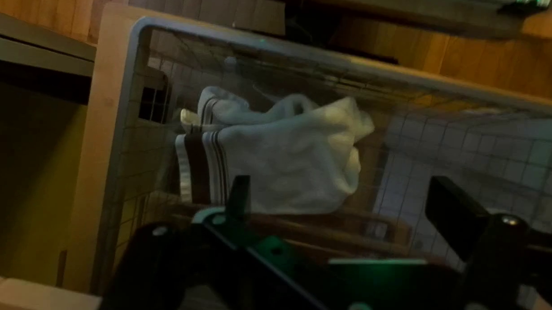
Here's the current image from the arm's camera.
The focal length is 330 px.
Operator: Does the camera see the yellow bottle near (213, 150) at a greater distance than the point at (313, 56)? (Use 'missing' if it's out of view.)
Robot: missing
Operator: Point to the white towel. (Use 'missing' if it's out of view.)
Robot: (282, 165)
Operator: Which is nearest the camera out of the point at (498, 6) and the point at (297, 169)?
Robot: point at (498, 6)
Operator: Need depth of the point at (86, 71) from the camera. Answer in cm.
Robot: 72.9
